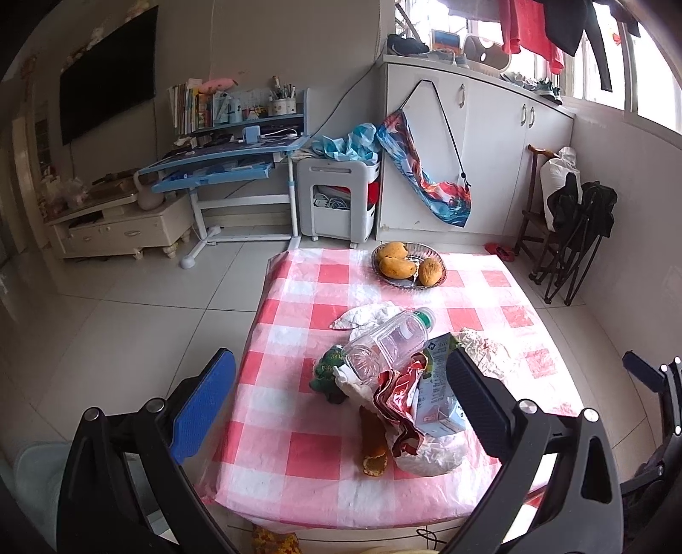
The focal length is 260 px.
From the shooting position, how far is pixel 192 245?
4.636 ft

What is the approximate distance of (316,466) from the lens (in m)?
0.222

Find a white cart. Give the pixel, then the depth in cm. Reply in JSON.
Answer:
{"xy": [336, 200], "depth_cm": 126.0}

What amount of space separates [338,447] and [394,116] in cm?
121.4

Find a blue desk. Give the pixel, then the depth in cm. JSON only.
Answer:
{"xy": [230, 162], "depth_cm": 96.2}

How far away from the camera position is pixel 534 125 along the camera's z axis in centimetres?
94.4

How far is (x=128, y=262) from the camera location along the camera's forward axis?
129.9cm

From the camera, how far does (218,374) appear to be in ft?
0.299

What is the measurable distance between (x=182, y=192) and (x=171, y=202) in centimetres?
12.7

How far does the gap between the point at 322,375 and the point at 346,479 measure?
12.2 cm

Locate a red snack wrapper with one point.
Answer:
(396, 396)

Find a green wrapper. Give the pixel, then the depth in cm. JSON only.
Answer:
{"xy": [328, 370], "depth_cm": 28.2}

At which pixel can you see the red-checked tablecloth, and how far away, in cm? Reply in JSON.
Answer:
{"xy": [298, 447], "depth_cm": 24.0}

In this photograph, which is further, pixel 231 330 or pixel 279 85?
pixel 279 85

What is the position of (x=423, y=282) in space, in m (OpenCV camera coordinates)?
(0.152, 0.011, 0.459)

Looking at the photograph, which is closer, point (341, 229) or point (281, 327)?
point (281, 327)

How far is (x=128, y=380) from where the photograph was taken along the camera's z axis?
68.6 cm

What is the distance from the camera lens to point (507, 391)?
0.073 m

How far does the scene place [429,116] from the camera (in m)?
1.002

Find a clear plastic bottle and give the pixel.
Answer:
[388, 341]

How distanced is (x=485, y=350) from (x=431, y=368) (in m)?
0.087

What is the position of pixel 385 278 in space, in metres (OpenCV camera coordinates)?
(0.084, 0.003, 0.477)
